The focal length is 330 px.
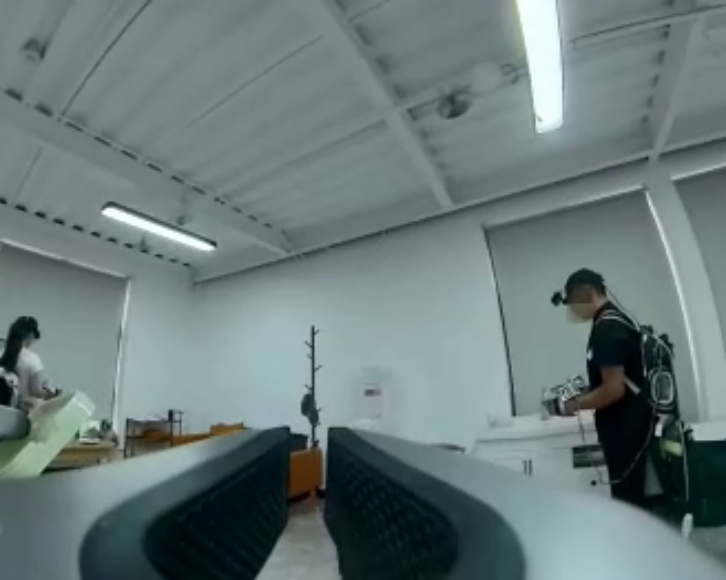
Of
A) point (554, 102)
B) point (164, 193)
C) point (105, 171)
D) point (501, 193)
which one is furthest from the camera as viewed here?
point (501, 193)

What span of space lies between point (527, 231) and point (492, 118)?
120.2 centimetres

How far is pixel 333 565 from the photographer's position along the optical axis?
71.85 inches

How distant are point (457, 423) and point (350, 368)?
113.3cm

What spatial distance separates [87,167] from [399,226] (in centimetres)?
292.1

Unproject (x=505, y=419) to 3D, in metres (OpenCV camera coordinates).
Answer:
(1.158, 1.037, 2.580)

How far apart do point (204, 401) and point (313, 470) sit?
1895 millimetres

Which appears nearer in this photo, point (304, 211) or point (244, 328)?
point (304, 211)

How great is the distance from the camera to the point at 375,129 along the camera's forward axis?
2243mm

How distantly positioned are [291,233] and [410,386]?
208.3 centimetres

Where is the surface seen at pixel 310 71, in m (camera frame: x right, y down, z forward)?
(-0.270, -1.263, 1.693)

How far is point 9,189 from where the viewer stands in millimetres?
2086

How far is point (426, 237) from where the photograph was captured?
10.951 ft

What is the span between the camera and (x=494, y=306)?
293.3 cm

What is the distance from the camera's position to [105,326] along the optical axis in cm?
341.7

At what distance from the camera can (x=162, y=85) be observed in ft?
5.13

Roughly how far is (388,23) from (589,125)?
1.89 m

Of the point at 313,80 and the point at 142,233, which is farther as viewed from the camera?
the point at 142,233

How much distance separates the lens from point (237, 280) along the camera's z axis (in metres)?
4.25

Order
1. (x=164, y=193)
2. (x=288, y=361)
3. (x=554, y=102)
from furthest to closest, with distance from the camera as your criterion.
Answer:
1. (x=288, y=361)
2. (x=164, y=193)
3. (x=554, y=102)

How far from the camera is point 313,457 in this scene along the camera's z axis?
3.07m

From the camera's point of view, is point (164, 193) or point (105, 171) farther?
point (164, 193)

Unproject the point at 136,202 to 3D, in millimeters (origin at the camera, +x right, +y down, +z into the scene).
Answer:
(-2191, -840, 2725)
